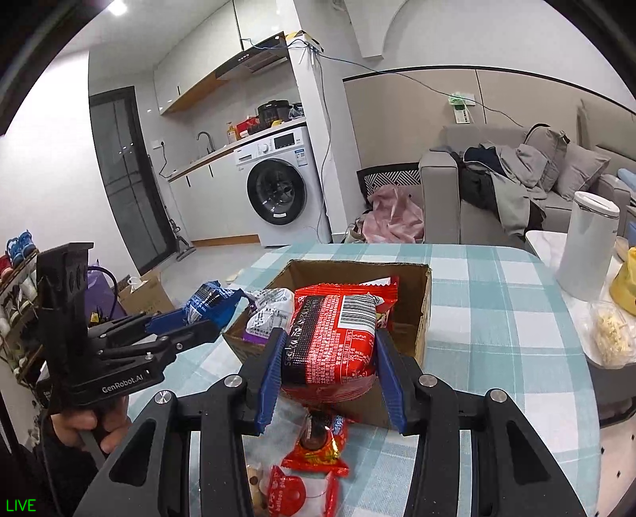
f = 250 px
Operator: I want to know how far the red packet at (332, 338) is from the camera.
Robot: 0.11 metres.
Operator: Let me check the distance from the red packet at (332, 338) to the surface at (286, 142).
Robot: 1.74 metres.
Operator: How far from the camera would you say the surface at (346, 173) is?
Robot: 1.74 metres.
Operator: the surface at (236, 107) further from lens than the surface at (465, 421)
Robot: Yes.
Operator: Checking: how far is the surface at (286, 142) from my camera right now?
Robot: 1.52 metres.
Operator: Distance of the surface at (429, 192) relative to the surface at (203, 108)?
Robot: 2.73 metres.
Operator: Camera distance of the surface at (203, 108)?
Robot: 2.13 metres.
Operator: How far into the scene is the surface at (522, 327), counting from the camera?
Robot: 0.29 metres.
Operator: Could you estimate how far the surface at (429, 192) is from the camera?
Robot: 1.28 metres.
